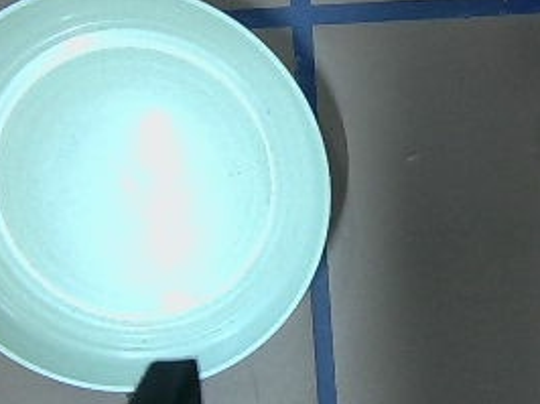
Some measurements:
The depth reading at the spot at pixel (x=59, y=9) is 0.453 m.
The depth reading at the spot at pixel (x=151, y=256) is 0.488 m.
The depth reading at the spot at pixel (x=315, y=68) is 0.462 m.
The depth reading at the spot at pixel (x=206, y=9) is 0.434 m.
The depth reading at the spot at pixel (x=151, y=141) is 0.474 m.
